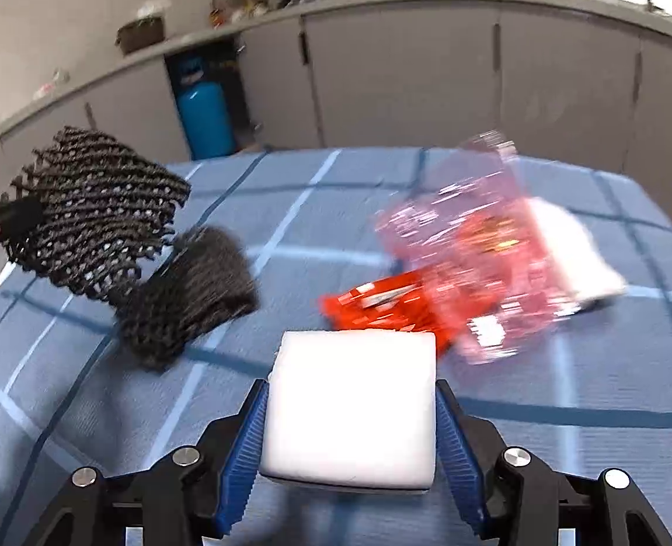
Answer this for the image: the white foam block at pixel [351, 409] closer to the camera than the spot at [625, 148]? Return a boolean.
True

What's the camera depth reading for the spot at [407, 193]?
0.322m.

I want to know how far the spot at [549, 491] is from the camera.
0.055m.

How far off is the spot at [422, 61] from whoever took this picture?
1.053m.

